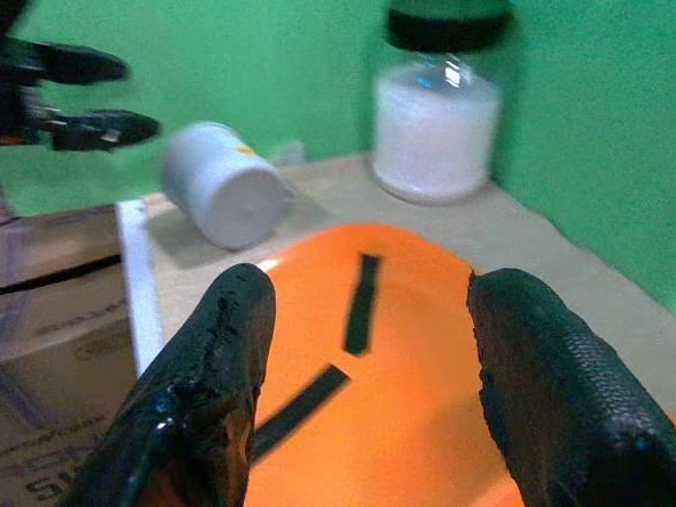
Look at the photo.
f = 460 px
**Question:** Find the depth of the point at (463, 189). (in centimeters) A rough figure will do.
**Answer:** It's 42 cm away.

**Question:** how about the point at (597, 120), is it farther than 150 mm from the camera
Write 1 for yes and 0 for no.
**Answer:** 1

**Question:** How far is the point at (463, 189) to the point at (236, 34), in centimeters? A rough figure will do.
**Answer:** 24 cm

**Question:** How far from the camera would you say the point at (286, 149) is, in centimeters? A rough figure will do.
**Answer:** I'd say 48 cm.

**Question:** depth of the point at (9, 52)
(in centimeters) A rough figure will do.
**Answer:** The point at (9, 52) sits about 29 cm away.

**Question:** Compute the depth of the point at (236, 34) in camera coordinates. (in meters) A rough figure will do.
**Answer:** Around 0.41 m.

